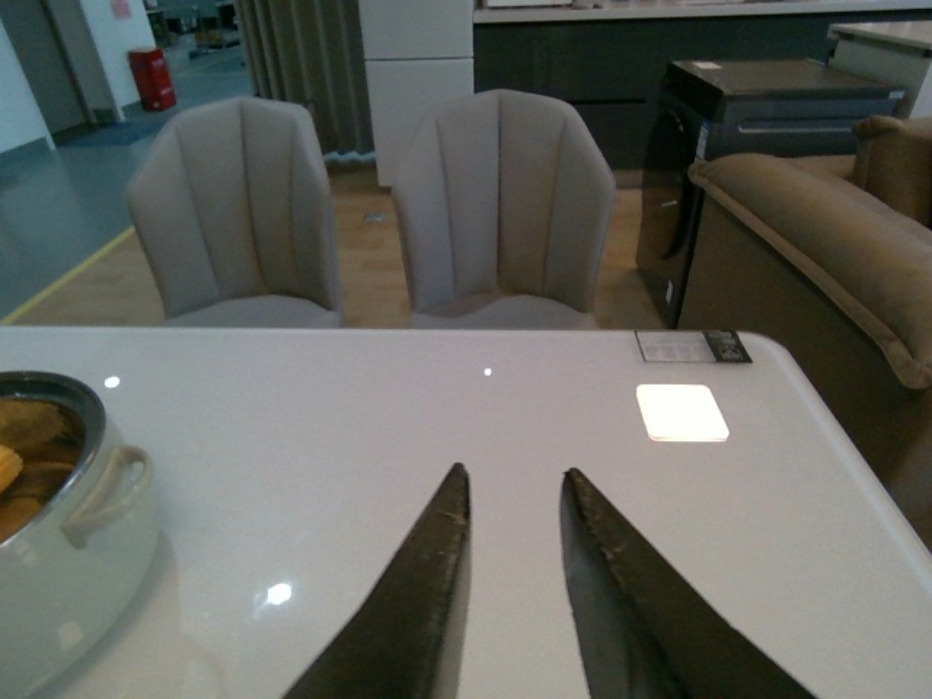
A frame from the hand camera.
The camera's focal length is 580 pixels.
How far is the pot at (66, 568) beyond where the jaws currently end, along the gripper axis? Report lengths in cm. around 17.4 cm
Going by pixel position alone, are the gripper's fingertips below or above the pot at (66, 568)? above
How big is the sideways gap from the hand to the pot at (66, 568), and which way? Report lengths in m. 0.265 m left
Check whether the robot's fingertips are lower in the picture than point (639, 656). no
